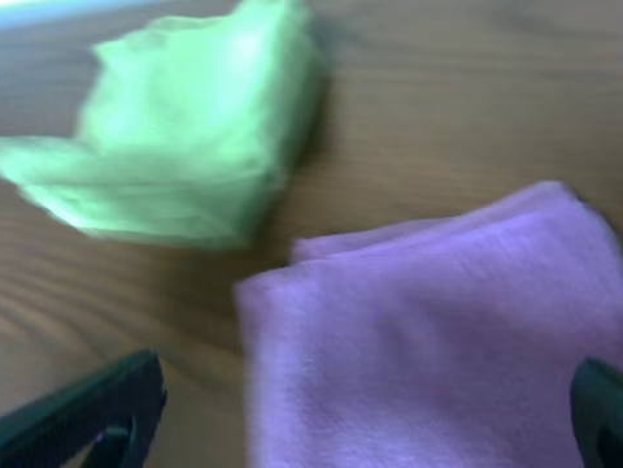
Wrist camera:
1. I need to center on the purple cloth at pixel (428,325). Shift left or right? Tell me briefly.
Right, no doubt.
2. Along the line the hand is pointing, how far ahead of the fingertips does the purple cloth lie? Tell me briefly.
0.076 m from the fingertips.
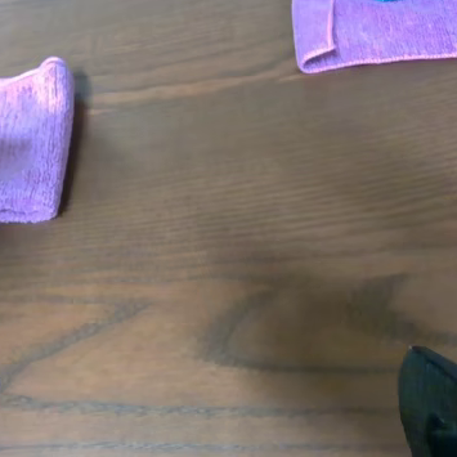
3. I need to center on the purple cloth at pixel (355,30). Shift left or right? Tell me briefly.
Right, no doubt.
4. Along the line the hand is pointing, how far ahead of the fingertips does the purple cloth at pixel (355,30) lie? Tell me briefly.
0.315 m from the fingertips.
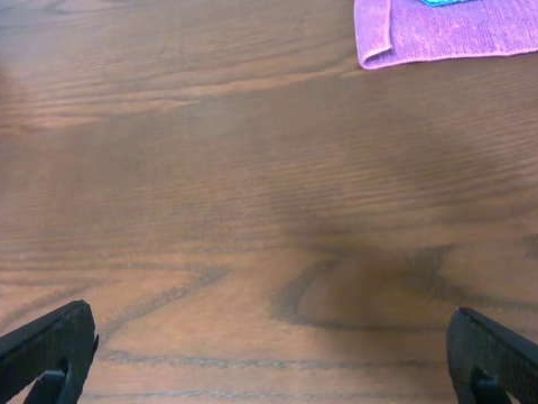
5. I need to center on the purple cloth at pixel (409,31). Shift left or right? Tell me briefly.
Right, no doubt.
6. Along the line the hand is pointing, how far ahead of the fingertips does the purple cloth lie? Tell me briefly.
0.314 m from the fingertips.
